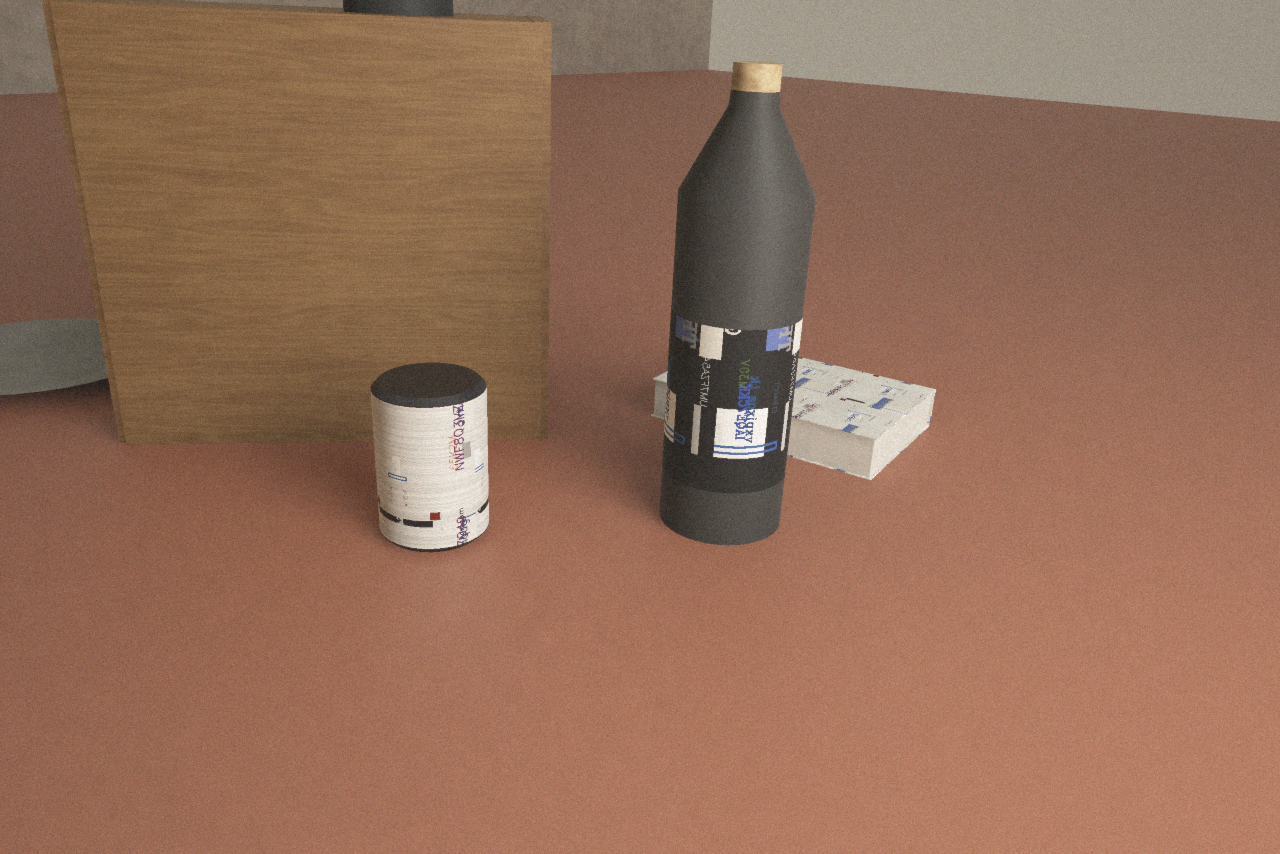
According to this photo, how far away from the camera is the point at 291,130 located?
716 mm

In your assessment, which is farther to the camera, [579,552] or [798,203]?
[579,552]

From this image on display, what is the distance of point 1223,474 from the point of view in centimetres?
83.3

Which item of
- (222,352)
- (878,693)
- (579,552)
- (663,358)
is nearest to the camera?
(878,693)

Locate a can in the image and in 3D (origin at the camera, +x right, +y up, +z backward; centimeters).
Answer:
(431, 455), at (-13.2, -1.8, -62.9)

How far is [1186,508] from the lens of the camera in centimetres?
77.1

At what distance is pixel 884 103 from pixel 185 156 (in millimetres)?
3865

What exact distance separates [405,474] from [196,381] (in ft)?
0.831

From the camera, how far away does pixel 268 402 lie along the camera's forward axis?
0.794 metres

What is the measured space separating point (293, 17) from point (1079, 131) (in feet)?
10.948

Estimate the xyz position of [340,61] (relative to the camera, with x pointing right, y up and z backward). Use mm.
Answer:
(-211, 258, -702)

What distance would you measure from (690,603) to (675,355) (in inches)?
6.40

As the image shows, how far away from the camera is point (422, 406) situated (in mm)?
616

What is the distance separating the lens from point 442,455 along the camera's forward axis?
2.072ft

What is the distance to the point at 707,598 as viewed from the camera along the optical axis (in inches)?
24.57

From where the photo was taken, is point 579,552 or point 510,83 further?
point 510,83

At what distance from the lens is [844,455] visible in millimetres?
801

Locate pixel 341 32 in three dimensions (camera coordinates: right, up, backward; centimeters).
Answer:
(-20.8, 27.5, -69.5)
